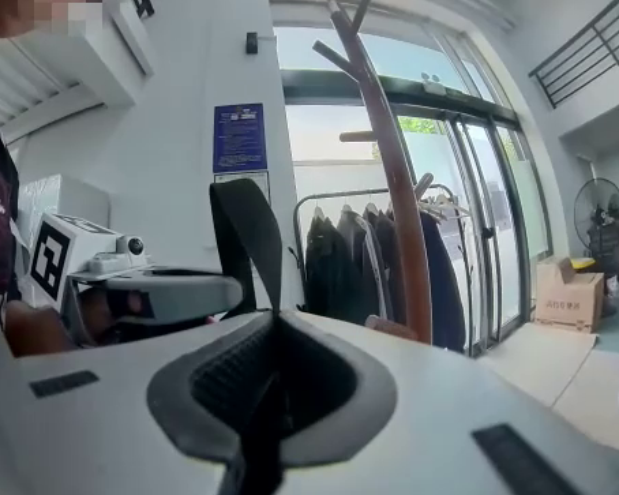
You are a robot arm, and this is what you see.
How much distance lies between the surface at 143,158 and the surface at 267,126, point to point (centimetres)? 78.0 cm
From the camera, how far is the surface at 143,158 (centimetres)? 90.3 cm
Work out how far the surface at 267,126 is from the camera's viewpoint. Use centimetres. 103.1 cm
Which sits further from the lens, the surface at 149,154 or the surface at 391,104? the surface at 391,104
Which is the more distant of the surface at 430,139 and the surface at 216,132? the surface at 430,139
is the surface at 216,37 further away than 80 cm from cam yes
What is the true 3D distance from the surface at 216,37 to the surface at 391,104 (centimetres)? 161.7 cm
